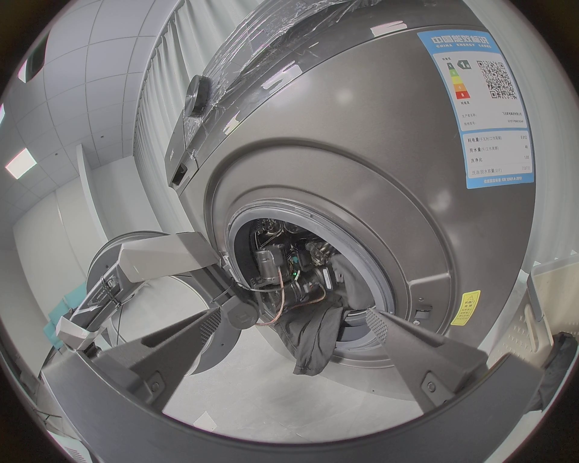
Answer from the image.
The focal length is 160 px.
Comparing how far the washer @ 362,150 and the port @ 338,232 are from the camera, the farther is the port.
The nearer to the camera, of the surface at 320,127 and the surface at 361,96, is the surface at 361,96.
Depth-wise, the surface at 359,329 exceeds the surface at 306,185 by 4 inches.
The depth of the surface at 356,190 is 5 inches.
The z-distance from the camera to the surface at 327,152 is 5 inches.
